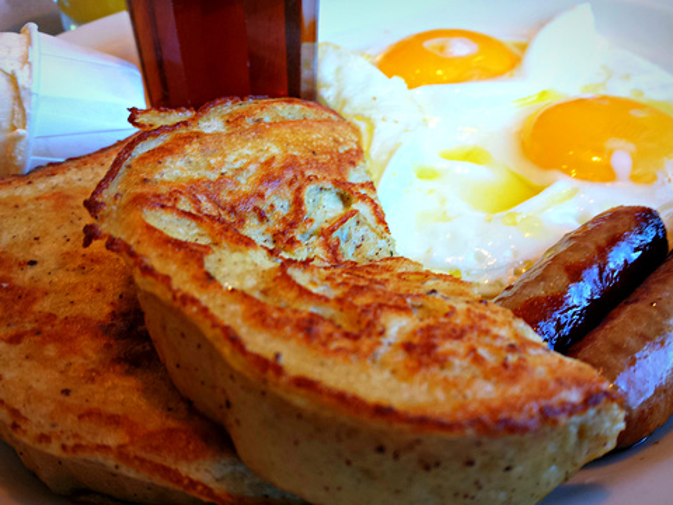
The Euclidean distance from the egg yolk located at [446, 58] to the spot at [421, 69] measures 11 mm.
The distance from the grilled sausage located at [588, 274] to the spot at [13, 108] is 151 mm.
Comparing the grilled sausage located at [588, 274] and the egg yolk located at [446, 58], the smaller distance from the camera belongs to the grilled sausage.
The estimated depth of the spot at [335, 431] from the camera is 146 mm.
